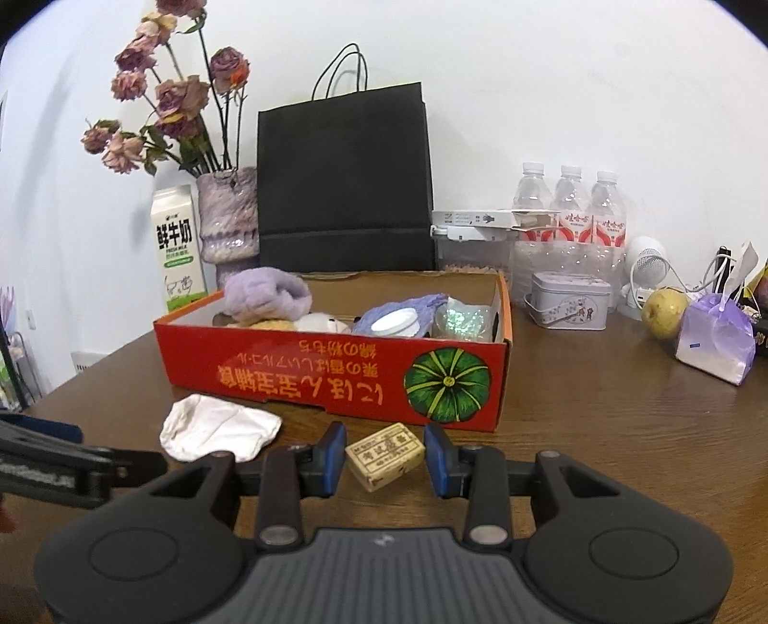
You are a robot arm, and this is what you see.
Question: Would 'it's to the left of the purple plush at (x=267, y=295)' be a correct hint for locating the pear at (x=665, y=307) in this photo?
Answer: no

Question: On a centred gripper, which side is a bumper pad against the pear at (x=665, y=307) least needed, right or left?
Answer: left

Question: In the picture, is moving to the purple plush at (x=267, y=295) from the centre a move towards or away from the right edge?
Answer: away from

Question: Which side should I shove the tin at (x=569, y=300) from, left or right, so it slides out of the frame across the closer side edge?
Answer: left

